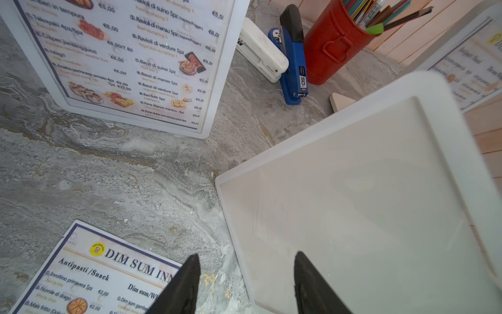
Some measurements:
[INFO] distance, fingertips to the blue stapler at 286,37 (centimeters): 33.4
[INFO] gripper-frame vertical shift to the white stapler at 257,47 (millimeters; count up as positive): 112
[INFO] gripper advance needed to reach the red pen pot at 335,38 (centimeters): 26.4
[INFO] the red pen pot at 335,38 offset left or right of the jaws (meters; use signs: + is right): 0.140
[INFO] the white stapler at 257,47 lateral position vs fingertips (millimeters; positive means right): 17
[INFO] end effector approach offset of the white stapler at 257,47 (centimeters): 27.0
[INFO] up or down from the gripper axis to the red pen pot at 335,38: up
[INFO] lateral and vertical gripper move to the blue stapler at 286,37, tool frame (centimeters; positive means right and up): 7.0, 12.9
